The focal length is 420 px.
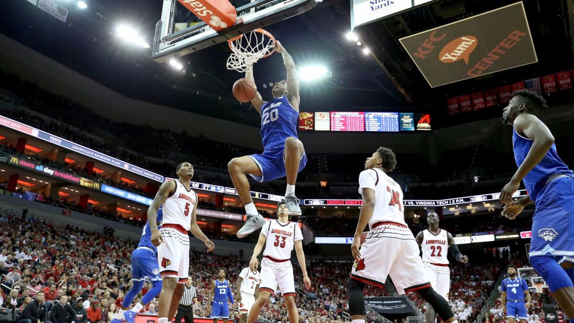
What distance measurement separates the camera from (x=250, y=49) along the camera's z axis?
9273mm

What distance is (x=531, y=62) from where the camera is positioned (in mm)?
19078

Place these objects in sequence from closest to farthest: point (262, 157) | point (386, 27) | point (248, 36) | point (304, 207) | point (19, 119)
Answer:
1. point (262, 157)
2. point (248, 36)
3. point (386, 27)
4. point (19, 119)
5. point (304, 207)

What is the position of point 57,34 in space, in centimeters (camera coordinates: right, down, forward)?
(-1563, -867, 2872)

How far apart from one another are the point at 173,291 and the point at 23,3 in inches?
1060

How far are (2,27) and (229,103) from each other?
58.6ft

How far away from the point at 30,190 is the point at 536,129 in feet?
116

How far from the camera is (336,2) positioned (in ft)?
61.2

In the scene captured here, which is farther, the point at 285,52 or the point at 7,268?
the point at 7,268

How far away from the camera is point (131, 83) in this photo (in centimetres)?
3491

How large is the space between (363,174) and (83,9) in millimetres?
23590

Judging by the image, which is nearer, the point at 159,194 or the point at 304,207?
the point at 159,194

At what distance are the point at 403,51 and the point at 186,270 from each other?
20.5 metres

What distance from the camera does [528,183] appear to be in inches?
161

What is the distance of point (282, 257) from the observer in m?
7.70

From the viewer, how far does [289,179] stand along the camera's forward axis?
546 centimetres

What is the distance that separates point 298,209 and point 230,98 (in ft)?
103

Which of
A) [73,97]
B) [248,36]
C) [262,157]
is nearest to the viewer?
[262,157]

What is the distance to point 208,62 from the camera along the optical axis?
93.8 feet

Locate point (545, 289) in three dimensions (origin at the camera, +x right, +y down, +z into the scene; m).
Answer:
(11.57, 5.75, 18.91)

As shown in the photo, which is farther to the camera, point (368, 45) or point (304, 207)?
point (304, 207)

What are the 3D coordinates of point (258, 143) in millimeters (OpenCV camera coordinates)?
(-2734, -1746, 40500)

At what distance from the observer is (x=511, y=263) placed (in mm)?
27703
